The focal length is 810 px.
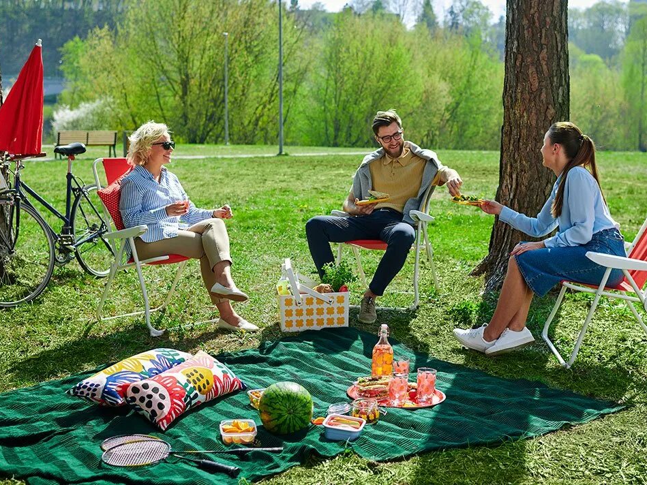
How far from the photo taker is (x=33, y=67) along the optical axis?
5.40m

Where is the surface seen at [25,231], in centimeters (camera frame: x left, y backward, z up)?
(284, -782, 11)

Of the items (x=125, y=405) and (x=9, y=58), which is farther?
(x=9, y=58)

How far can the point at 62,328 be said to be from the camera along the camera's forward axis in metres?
5.02

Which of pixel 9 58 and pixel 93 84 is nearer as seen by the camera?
pixel 93 84

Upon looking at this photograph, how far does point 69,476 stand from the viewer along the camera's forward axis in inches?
118

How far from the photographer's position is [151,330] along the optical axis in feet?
15.9

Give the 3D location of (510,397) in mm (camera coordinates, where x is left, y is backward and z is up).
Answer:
(-886, -3800, -736)

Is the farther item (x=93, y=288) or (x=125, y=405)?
(x=93, y=288)

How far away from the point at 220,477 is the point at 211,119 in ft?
114

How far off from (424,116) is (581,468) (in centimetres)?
3917

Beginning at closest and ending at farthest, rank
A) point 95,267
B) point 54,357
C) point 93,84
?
point 54,357 < point 95,267 < point 93,84

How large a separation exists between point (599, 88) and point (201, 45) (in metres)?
30.0

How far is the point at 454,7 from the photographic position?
198 ft

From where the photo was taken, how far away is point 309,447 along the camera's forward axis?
3.17 m

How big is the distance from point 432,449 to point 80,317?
9.46 ft

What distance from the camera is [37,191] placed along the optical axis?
1118cm

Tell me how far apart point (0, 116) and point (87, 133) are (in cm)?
1160

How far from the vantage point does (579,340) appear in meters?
4.16

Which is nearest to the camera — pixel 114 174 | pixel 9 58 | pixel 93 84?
pixel 114 174

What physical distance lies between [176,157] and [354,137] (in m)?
27.4

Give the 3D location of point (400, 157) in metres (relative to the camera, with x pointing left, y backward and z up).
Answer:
(-0.53, -5.51, 0.59)

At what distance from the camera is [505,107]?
5.66m
